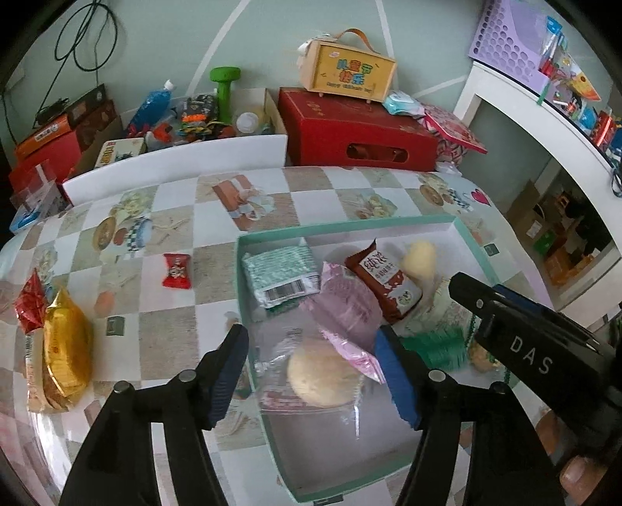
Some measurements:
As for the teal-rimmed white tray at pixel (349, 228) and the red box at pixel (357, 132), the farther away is the red box.
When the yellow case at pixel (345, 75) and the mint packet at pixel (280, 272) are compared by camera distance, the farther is the yellow case.
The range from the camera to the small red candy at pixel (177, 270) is 20.2 cm.
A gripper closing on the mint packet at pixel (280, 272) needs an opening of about 6.1 cm.
